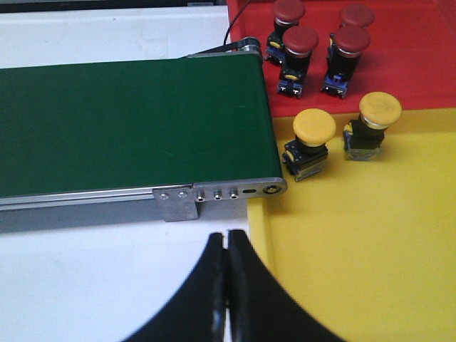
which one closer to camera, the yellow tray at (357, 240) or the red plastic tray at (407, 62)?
Should be the yellow tray.
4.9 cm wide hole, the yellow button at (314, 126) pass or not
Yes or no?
Yes.
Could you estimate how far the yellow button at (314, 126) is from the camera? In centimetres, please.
Roughly 31 cm from the viewpoint.
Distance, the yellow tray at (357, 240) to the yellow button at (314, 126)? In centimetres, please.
Roughly 12 cm.
